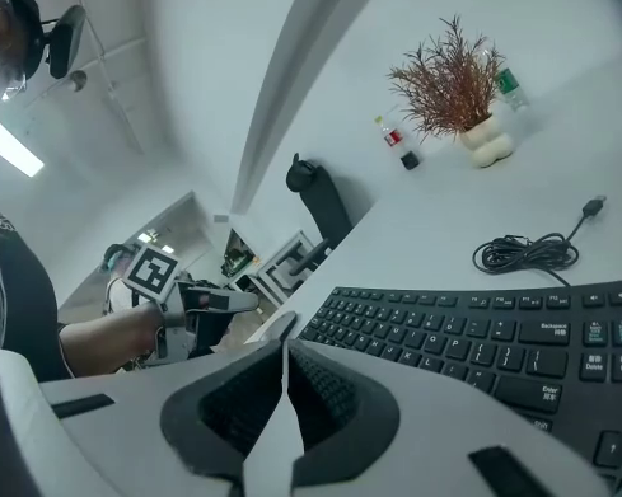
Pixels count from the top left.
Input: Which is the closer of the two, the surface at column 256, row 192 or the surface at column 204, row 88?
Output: The surface at column 204, row 88
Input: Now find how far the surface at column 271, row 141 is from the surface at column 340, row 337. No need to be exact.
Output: Roughly 136 cm
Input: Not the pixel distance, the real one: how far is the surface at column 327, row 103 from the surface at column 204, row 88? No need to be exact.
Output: Roughly 96 cm
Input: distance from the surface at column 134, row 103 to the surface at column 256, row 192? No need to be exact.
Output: Roughly 186 cm
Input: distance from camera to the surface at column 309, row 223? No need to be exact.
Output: Roughly 163 cm
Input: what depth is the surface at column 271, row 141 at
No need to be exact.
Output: Roughly 123 cm
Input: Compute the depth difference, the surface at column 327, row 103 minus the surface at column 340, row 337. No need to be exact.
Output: Roughly 57 cm
